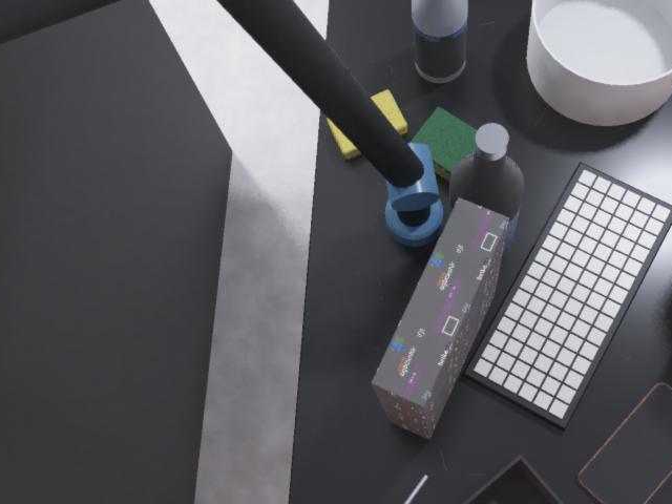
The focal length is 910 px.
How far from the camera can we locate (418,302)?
0.814 metres

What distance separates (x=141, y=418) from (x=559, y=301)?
2.219ft

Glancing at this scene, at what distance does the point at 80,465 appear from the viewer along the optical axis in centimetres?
116.7

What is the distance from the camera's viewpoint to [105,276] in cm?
123.2

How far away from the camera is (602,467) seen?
39.86 inches

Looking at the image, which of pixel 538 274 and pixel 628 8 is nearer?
pixel 538 274

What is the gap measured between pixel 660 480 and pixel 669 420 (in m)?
0.067

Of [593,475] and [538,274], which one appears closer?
[593,475]

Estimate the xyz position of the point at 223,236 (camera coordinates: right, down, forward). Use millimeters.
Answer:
(-229, -31, 1847)

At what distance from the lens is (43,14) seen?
59.5 cm

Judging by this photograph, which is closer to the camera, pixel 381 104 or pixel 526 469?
pixel 526 469

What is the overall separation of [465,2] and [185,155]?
0.672 m

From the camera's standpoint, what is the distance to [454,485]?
3.389ft

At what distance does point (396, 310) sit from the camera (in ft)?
3.613

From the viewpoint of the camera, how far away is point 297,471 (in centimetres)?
105.8

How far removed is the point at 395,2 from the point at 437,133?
8.66 inches

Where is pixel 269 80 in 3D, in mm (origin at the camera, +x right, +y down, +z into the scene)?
(-142, -366, 1944)
